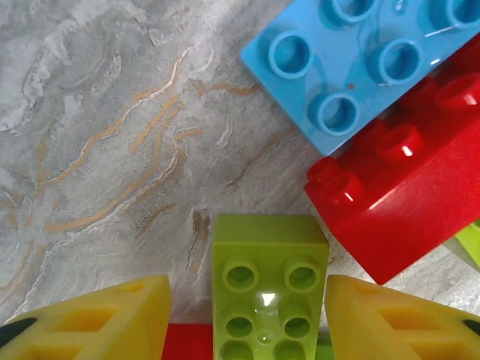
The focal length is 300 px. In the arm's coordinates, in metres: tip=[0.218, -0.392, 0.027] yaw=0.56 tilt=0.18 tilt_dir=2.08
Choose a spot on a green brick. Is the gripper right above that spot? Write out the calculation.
Green brick: at (271, 258)
Spot straight below the gripper: (247, 291)
Error right in the picture ≈ 0.006 m
Error up in the picture ≈ 0.017 m
Picture right, in the arm's axes = (cos(yaw), sin(yaw)) = (cos(0.56), sin(0.56)) = (0.847, 0.531)
Picture up, in the arm's axes = (-sin(yaw), cos(yaw)) = (-0.531, 0.847)
Move = error right × picture right + error up × picture up = 0.006 × (0.847, 0.531) + 0.017 × (-0.531, 0.847) = (-0.004, 0.018) m
New position = tip + move = (0.218, -0.392) + (-0.004, 0.018) = (0.214, -0.374) m
Distance to move = √((-0.004)² + 0.018²) = 0.018 m
Lined up (within 0.02 m)? 0.018 < 0.02, so yes
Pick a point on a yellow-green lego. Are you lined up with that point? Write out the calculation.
Yellow-green lego: at (469, 236)
Spot straight below the gripper: (247, 291)
Error right in the picture ≈ 0.059 m
Error up in the picture ≈ 0.022 m
Picture right, in the arm's axes = (cos(yaw), sin(yaw)) = (cos(0.56), sin(0.56)) = (0.847, 0.531)
Picture up, in the arm's axes = (-sin(yaw), cos(yaw)) = (-0.531, 0.847)
Move = error right × picture right + error up × picture up = 0.059 × (0.847, 0.531) + 0.022 × (-0.531, 0.847) = (0.038, 0.050) m
New position = tip + move = (0.218, -0.392) + (0.038, 0.050) = (0.256, -0.342) m
Distance to move = √(0.038² + 0.050²) = 0.063 m
Lined up (within 0.02 m)? 0.063 ≥ 0.02, so no
